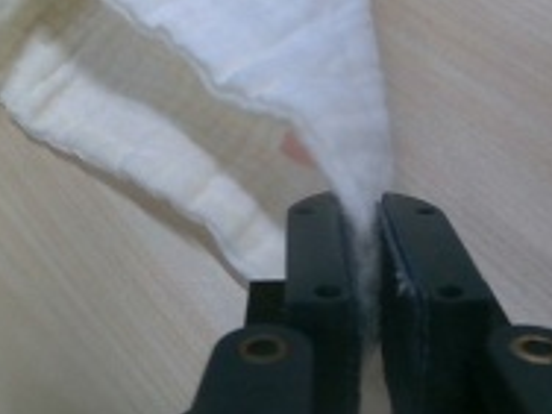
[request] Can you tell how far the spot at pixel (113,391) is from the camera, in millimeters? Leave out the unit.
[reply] 125
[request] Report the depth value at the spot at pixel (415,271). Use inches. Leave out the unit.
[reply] 3.2
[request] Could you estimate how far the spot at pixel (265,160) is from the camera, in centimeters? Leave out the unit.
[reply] 13.2
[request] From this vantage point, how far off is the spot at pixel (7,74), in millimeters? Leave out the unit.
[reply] 169
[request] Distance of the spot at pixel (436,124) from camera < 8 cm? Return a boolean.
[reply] false
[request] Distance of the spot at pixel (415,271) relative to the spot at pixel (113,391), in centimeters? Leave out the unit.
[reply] 7.2
